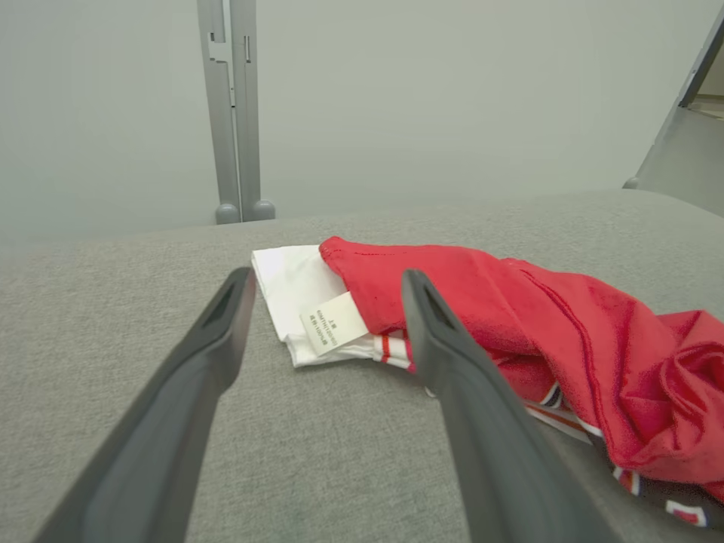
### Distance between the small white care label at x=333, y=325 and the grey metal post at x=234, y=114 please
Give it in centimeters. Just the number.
47.5

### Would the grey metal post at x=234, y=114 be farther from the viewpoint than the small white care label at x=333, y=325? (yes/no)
yes

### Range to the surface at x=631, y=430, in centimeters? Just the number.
17.9

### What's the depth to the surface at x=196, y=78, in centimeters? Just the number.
49.4

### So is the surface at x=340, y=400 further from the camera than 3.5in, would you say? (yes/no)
yes

